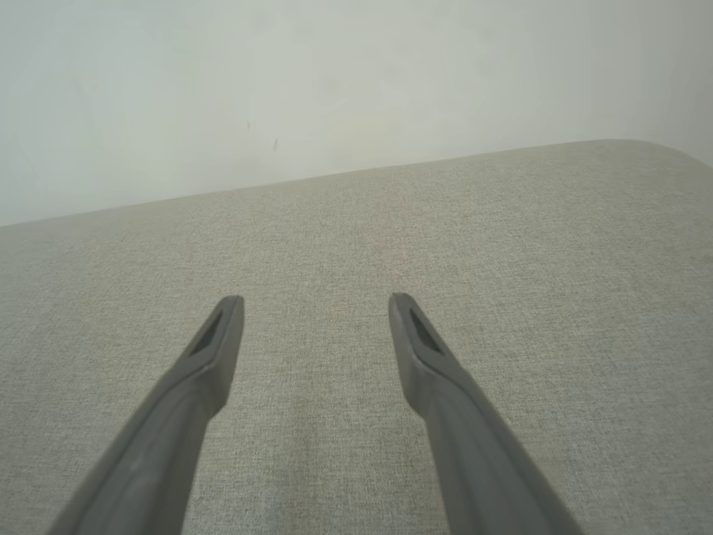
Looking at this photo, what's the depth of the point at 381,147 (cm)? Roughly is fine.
~58 cm
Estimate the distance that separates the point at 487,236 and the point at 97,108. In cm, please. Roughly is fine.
~60 cm
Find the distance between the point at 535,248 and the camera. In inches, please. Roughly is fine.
~10 in
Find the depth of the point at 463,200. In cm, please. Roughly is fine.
~33 cm
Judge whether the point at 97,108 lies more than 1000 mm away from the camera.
No
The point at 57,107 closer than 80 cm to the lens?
Yes
